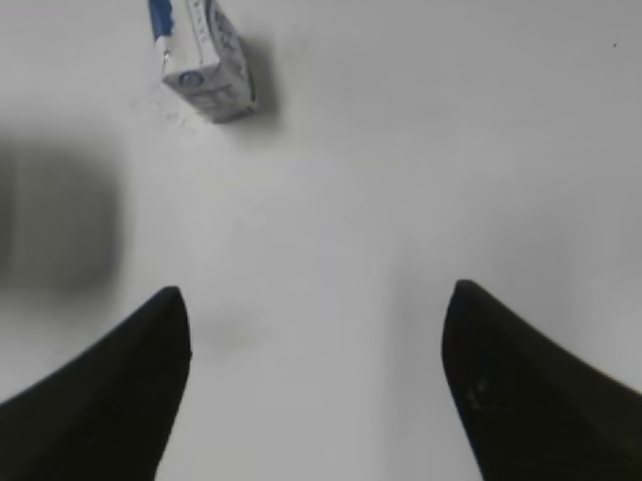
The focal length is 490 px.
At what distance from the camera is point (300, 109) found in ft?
1.327

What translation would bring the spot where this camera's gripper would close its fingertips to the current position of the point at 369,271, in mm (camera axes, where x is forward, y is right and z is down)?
(270, 38, 13)

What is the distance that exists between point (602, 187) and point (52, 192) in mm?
441

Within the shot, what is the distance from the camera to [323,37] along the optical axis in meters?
0.408

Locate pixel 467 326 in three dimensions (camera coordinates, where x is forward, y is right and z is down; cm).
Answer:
(10.5, 3.1, 2.2)

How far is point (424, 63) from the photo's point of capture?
40.3 cm

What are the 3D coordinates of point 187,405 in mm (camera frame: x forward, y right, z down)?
(388, -107, 143)

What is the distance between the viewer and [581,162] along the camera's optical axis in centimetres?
39.2

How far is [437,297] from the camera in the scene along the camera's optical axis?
387 millimetres

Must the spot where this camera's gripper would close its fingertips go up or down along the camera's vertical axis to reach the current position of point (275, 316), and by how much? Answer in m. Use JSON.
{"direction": "down", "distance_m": 0.049}

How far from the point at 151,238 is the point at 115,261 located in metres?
0.034

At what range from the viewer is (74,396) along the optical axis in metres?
0.074

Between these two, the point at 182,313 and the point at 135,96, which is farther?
the point at 135,96

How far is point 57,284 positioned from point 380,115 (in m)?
0.295

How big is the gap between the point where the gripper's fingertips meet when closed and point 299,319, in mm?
275

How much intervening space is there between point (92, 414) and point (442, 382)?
13.72 inches

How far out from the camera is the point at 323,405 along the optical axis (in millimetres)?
384

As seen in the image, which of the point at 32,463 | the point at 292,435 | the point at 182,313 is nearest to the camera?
the point at 32,463

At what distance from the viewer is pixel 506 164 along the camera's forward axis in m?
0.394

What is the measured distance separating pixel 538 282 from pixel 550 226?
0.044m

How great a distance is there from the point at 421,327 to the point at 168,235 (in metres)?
0.216

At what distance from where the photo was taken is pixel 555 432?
0.238 ft

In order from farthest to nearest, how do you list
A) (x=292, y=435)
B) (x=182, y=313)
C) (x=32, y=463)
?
(x=292, y=435) > (x=182, y=313) > (x=32, y=463)

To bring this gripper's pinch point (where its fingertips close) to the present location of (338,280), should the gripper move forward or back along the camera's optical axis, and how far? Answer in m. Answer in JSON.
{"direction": "forward", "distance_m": 0.270}

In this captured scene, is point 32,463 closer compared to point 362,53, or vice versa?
point 32,463

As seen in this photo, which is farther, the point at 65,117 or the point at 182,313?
the point at 65,117

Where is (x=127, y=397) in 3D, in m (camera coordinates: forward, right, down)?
(0.085, -0.033, 0.030)
